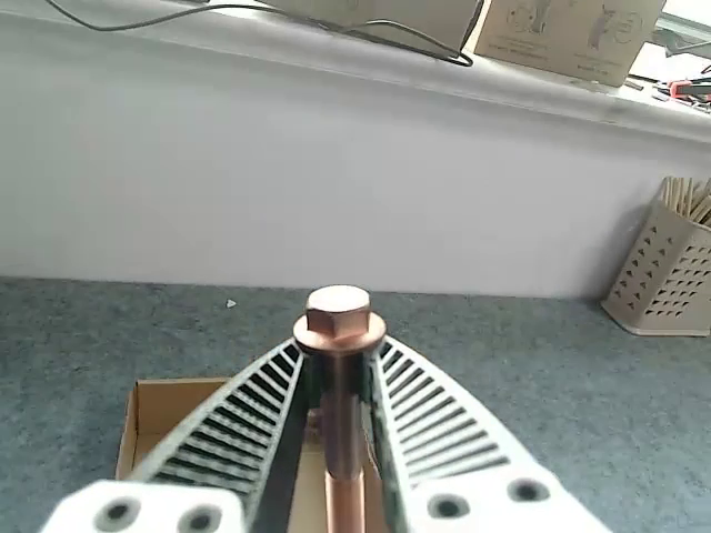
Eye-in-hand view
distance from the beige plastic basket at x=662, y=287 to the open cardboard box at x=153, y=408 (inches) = 22.6
